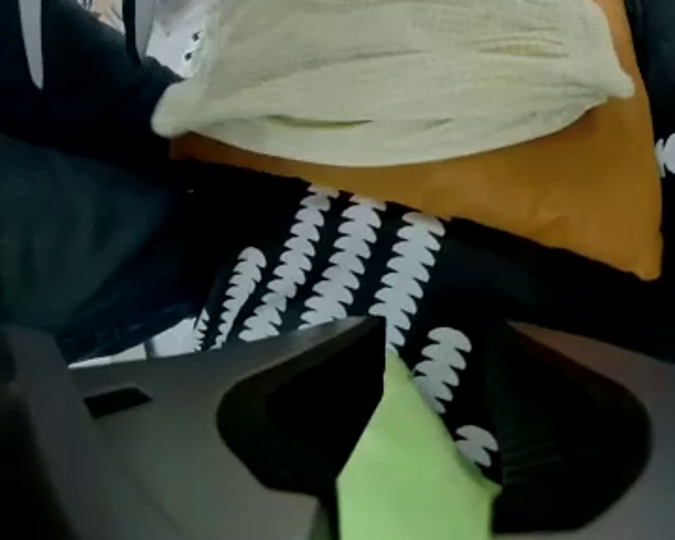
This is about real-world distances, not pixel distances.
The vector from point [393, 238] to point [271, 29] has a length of 0.228 m.
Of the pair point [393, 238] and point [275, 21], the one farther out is point [393, 238].
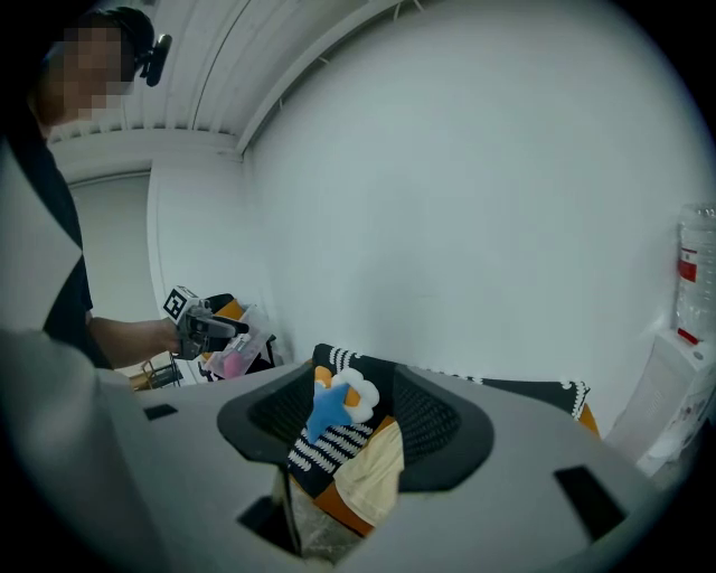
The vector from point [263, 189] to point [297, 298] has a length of 1.064 m.
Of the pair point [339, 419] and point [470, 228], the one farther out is point [339, 419].
